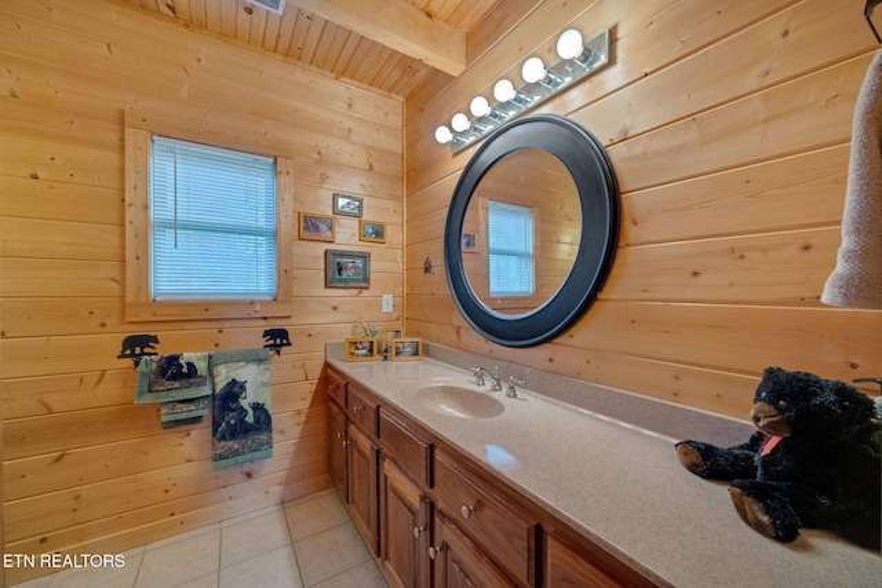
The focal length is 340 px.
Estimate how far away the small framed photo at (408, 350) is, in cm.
212.5
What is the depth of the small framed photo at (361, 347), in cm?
210.4
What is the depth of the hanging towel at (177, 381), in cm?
166.7
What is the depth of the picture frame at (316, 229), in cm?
208.1
